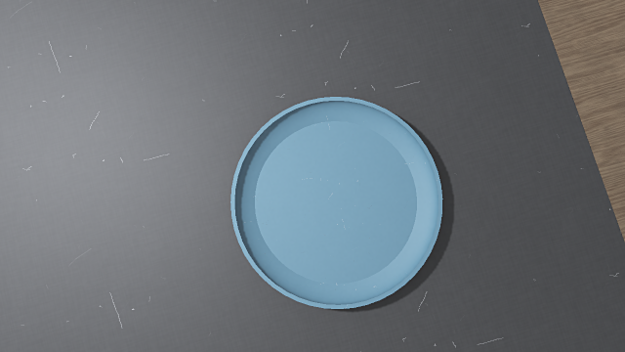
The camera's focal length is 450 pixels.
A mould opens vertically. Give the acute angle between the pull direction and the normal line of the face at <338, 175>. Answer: 0°
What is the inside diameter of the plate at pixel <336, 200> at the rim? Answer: 155 millimeters
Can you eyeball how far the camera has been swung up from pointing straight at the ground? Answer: 6°
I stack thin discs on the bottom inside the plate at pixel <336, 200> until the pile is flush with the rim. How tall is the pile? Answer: 11 millimeters
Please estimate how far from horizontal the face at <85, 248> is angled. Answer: 0°
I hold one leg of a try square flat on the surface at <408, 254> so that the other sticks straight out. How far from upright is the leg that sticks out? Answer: 28°
